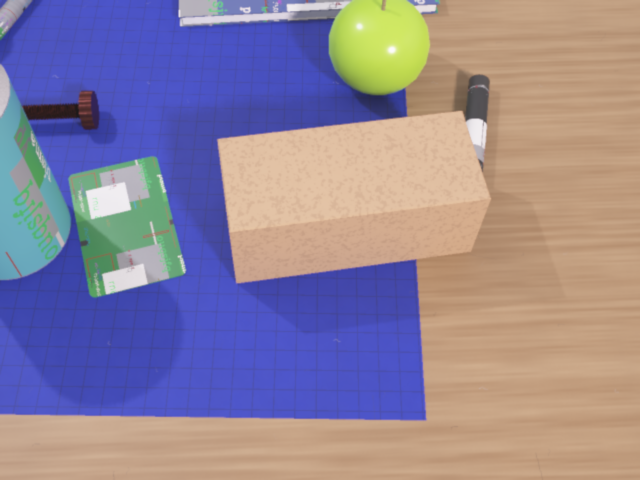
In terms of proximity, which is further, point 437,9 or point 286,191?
point 437,9

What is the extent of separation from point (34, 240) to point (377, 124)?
194mm

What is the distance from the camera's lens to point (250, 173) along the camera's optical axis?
41.7 centimetres

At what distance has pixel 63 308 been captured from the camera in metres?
0.44

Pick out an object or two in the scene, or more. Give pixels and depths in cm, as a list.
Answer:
- box (351, 195): 41.2 cm
- bolt (69, 110): 48.9 cm

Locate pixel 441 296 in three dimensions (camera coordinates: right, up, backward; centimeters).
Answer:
(6.8, -3.2, -44.8)

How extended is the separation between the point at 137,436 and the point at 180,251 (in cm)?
10.8

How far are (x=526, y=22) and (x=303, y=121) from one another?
0.591 ft

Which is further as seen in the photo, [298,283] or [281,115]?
[281,115]

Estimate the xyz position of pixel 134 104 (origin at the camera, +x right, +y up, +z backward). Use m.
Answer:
(-0.119, 0.087, -0.512)

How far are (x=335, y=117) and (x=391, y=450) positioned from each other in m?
0.21

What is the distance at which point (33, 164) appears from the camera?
0.40m

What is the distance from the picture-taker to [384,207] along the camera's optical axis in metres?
0.41

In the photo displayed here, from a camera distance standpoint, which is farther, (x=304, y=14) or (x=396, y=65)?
(x=304, y=14)

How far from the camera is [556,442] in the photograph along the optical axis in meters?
0.41

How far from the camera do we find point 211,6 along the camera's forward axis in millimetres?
545

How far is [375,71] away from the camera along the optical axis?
1.580ft

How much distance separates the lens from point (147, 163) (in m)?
0.49
